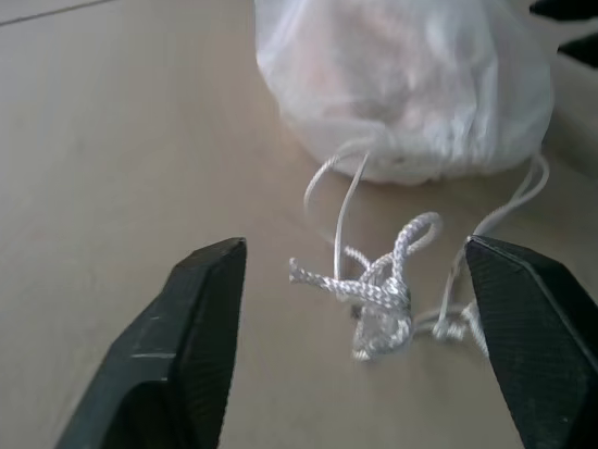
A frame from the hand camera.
which one closer to camera, point (560, 335) or point (26, 358)? point (560, 335)
Checking: how far is point (396, 390) from my camera right now in centimeters? Just the number. 14.7
How far away does point (375, 406) sit from the point where this was shot in centimeters? Just the number. 14.2
Please determine how far apart point (396, 390) and point (236, 261) are. Measure in centimeters. Just the number. 8.7
Length of the straight line joining point (264, 196) and point (375, 406) in centimeters? Just the number. 9.7
So how far away from us is point (236, 261) in this picture in centimeters? Just the number. 9.3
Estimate the distance between the camera and point (28, 191). Measure in centimeters. Just the number. 16.7
From this vantage point, how far off is point (264, 196) in centimeters? Just the number. 19.1
